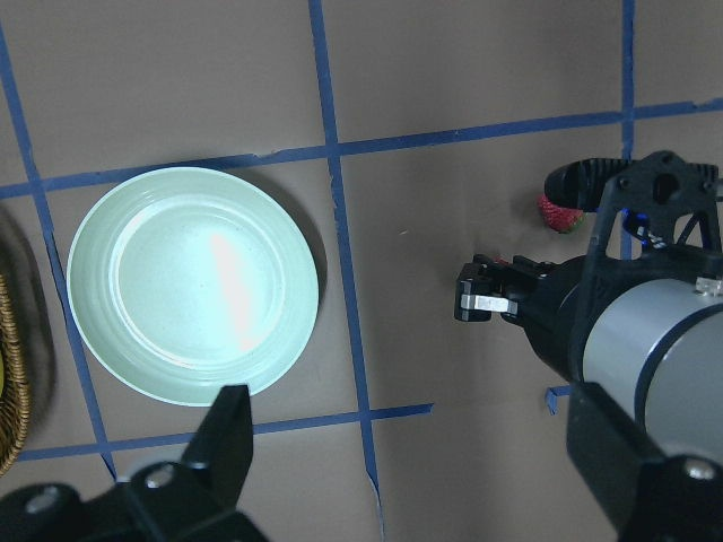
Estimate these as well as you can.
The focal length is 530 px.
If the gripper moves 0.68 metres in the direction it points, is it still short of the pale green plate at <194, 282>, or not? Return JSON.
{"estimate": false}
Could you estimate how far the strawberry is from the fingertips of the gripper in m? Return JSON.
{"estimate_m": 0.300}
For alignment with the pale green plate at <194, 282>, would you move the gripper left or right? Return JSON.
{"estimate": "left"}
